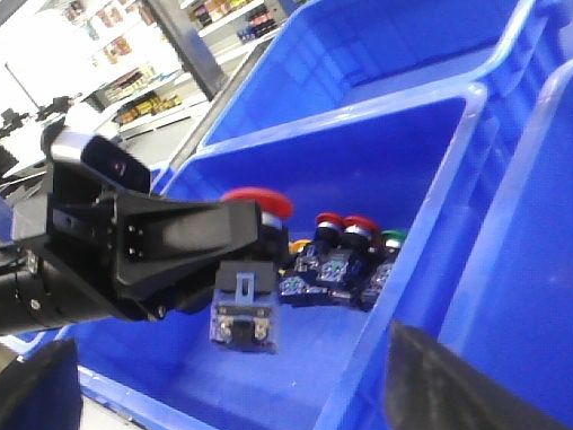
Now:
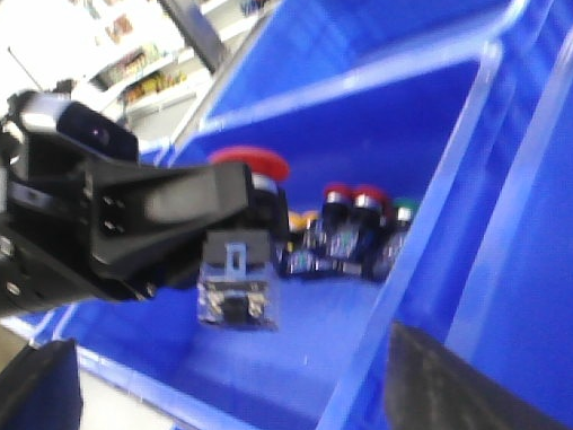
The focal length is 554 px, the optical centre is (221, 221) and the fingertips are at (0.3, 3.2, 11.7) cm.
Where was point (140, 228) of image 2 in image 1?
[159, 255]
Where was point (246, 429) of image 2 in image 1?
out of view
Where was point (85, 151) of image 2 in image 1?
[103, 181]
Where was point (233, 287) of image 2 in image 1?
[242, 312]
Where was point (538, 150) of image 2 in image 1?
[517, 187]
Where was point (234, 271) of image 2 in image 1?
[242, 297]
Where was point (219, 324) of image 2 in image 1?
[226, 344]
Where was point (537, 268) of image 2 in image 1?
[515, 297]
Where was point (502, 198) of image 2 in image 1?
[483, 231]
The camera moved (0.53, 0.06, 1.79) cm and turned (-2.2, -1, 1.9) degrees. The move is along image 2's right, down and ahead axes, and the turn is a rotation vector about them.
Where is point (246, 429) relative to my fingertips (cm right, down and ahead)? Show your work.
Match in image 1: out of view, so can't triangulate
Depth: about 32.2 cm
Right of the camera = (x - centre x) * depth / focal length = (246 - 221) * 32.2 / 554 = 1.5 cm
Down from the camera = (y - centre y) * depth / focal length = (429 - 221) * 32.2 / 554 = 12.1 cm
Offset = (right, down, depth) - fingertips = (1.5, 12.1, 32.2) - (0.3, 3.2, 11.7) = (1.2, 8.9, 20.5) cm
If I closed now, would that point be between the fingertips? no
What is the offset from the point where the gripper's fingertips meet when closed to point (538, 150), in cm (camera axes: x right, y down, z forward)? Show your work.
Match in image 1: (517, 187)
Lens distortion: small
Without the rotation = (517, 187) rotated by (2.2, 1, -1.9) degrees = (529, 155)
Shift in x = 529 - 538 = -9 px, too small to triangulate
Depth: about 30.4 cm
Right of the camera: about 17.2 cm
Down from the camera: about -3.9 cm
Offset = (right, down, depth) - fingertips = (17.2, -3.9, 30.4) - (0.3, 3.2, 11.7) = (16.9, -7.1, 18.7) cm
If I closed now, would that point be between the fingertips? no
